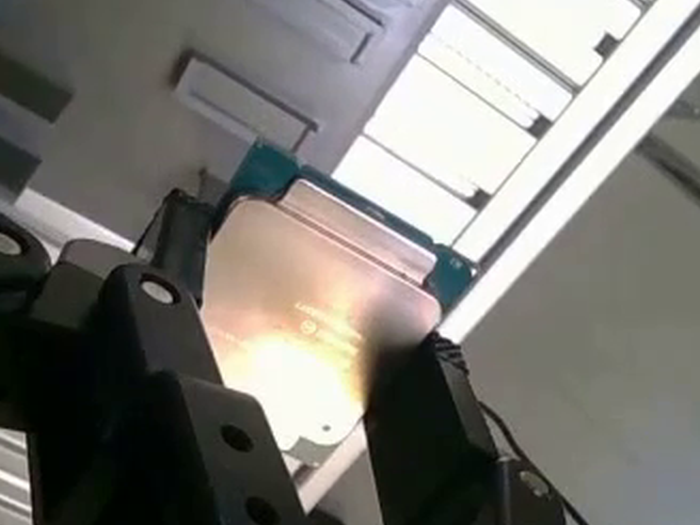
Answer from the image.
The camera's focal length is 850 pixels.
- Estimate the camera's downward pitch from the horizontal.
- Approx. 62°
